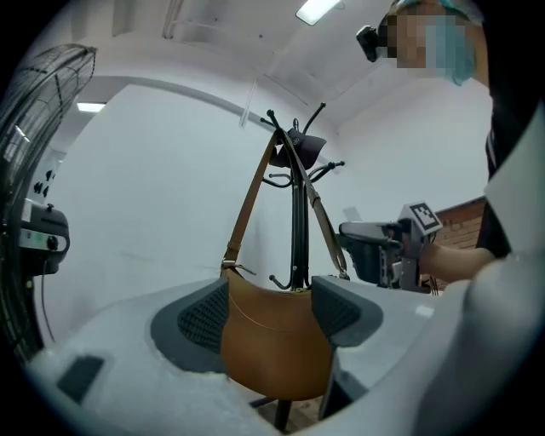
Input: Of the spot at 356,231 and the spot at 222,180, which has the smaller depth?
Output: the spot at 356,231
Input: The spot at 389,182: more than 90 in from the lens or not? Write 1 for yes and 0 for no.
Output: 0
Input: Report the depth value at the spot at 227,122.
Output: 30.6 in
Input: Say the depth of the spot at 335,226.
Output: 46.4 in
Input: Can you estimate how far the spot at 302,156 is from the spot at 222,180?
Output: 18.5 in
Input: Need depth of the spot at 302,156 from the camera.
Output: 15.2 in
